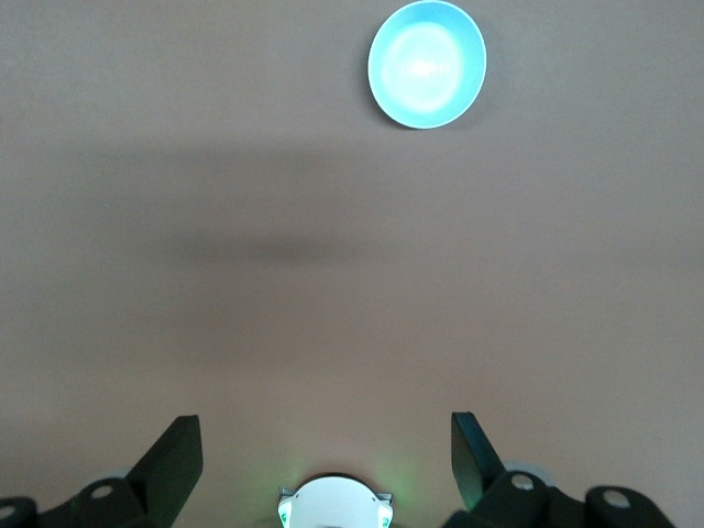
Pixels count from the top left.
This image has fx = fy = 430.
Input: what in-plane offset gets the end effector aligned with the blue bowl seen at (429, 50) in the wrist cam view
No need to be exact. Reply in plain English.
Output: Move 10 centimetres to the right and 26 centimetres up to align with the blue bowl.
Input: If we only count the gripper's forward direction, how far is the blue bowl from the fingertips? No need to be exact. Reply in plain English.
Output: Approx. 33 centimetres.
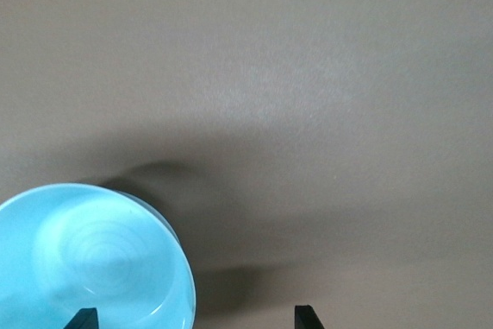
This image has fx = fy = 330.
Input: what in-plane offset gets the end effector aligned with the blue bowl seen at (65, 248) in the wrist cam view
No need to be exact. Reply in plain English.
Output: Move 9 centimetres to the left and 2 centimetres up to align with the blue bowl.
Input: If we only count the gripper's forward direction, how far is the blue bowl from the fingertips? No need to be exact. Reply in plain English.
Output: Approx. 6 centimetres.
